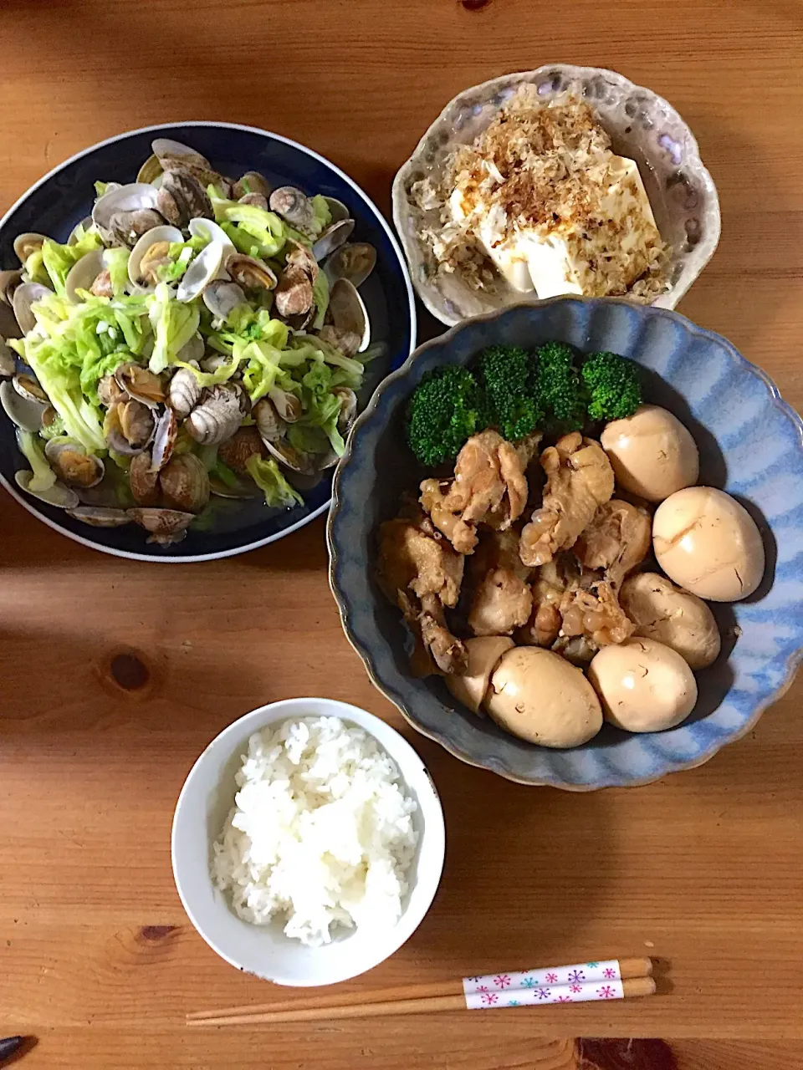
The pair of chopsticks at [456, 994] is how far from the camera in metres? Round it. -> approximately 0.56 m
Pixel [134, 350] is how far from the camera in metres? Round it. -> approximately 0.55 m
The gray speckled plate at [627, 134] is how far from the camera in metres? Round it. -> approximately 0.58 m
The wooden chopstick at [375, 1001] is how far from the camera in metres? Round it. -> approximately 0.56 m
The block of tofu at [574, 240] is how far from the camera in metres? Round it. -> approximately 0.54 m
